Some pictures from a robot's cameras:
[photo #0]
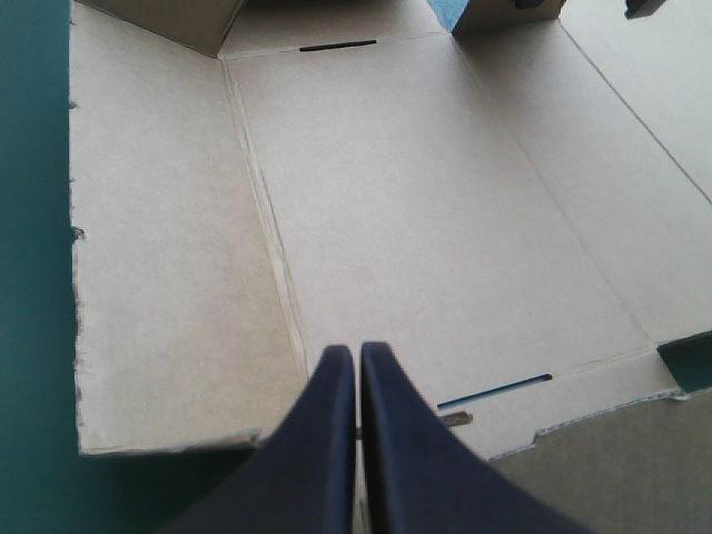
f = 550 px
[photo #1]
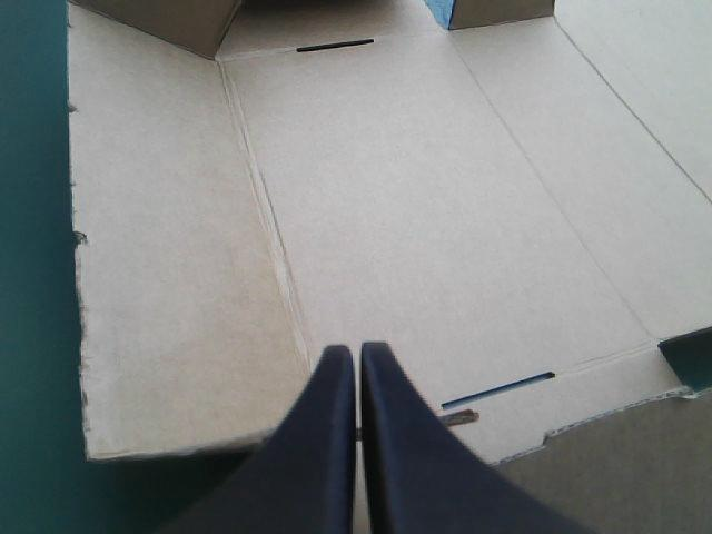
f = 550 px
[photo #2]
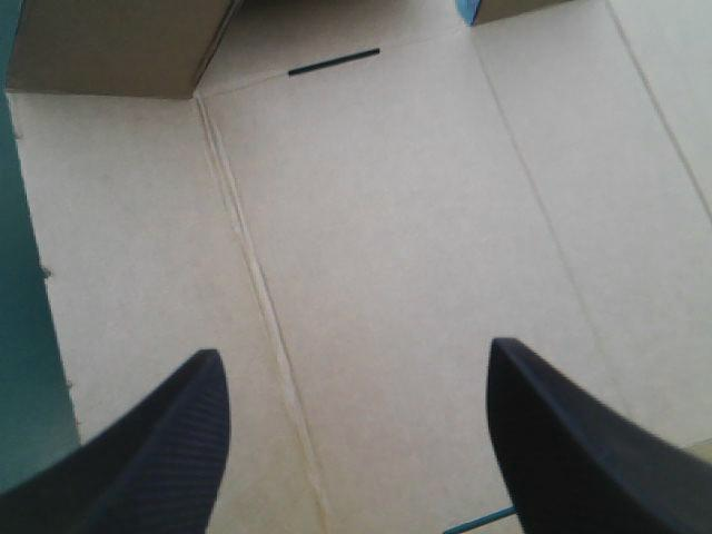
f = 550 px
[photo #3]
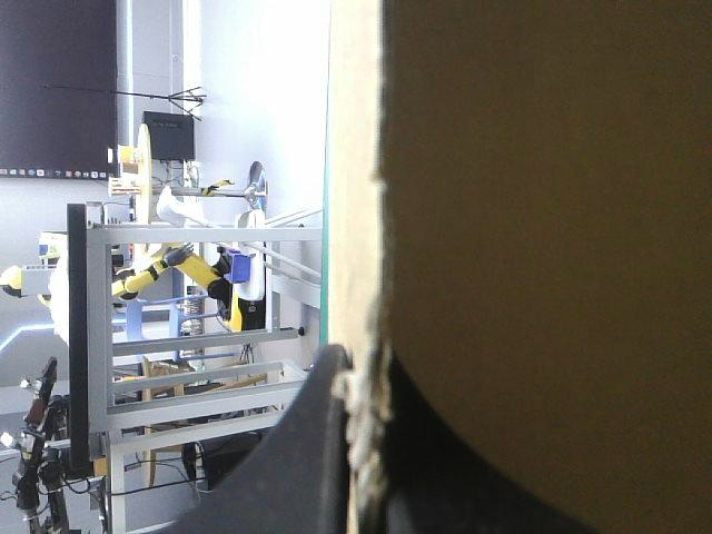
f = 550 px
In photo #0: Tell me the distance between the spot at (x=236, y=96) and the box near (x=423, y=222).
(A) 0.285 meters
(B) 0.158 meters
B

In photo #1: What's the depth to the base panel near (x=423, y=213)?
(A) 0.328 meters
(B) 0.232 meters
A

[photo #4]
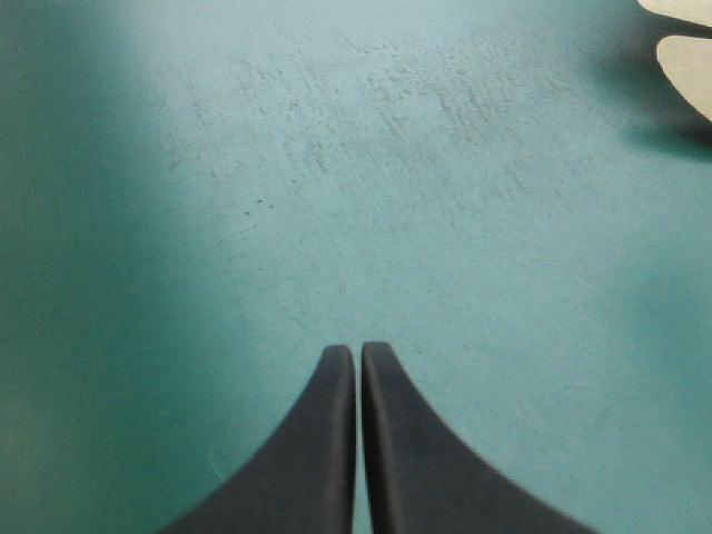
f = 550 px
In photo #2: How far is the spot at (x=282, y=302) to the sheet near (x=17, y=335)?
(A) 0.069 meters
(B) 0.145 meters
B

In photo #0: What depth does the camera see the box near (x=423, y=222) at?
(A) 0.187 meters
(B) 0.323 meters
B

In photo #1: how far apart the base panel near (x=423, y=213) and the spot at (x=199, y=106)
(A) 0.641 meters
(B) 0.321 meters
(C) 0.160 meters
C

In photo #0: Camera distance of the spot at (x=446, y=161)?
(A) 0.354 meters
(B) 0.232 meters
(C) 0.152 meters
A

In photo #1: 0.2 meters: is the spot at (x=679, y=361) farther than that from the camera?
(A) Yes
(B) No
A

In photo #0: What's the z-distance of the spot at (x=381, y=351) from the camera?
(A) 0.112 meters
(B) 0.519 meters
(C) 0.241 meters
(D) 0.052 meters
A

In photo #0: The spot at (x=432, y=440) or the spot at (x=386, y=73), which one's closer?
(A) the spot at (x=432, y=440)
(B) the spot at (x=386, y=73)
A

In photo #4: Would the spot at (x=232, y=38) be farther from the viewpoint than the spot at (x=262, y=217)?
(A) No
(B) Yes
B

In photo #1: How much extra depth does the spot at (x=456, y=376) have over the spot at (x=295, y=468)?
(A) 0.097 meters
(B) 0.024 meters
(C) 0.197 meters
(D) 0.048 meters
C

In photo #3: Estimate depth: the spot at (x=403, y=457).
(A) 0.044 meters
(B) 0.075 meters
B

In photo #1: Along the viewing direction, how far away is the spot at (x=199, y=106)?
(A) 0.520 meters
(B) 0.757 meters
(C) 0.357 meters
C

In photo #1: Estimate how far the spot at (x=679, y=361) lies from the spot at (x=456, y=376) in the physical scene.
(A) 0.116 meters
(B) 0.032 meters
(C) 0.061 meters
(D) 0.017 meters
A

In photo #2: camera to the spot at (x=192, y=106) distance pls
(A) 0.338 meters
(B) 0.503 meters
A

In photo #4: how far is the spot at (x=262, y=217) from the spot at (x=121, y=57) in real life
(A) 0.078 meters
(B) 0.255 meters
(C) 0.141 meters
B

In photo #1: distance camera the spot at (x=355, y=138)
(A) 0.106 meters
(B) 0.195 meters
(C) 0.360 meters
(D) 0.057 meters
C

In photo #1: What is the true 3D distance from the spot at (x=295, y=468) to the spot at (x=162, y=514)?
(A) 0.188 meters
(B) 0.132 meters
A

